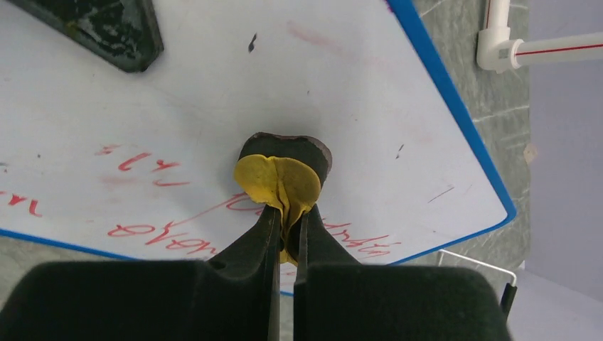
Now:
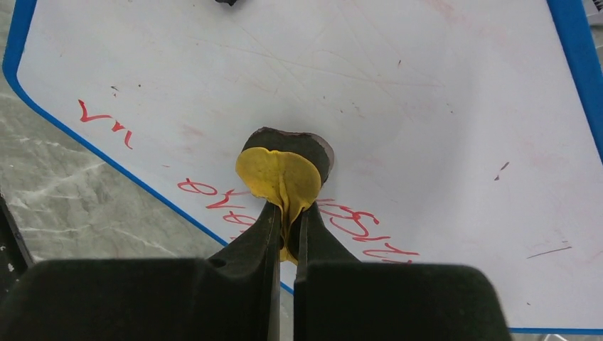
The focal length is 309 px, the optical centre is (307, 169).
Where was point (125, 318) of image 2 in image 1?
on the gripper
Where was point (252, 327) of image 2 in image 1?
on the gripper
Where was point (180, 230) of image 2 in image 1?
hidden
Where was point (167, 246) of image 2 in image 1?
hidden
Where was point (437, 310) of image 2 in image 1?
on the gripper
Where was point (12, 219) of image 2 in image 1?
out of view
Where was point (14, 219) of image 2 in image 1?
out of view
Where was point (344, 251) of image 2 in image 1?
on the gripper
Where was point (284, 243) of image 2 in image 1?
on the gripper
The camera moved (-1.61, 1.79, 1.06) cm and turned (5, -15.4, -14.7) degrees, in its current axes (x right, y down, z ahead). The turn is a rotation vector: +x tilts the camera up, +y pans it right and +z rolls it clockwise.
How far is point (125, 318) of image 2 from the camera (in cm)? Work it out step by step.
Match in image 1: it moves with the camera, so can't triangulate
Depth ≈ 3.1 cm
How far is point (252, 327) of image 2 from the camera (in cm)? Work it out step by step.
Match in image 1: it moves with the camera, so can't triangulate
Depth ≈ 5.5 cm
